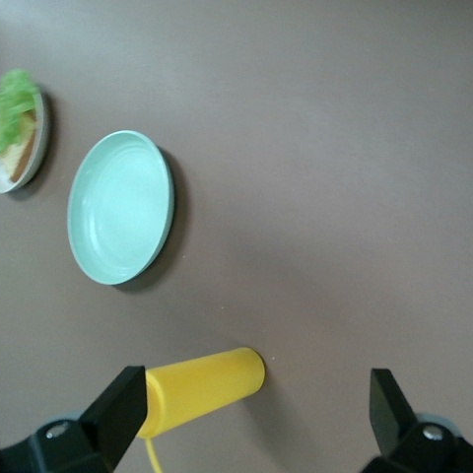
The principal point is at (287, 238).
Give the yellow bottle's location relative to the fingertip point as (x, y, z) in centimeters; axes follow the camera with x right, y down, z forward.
[-6.5, 5.6, 12.6]
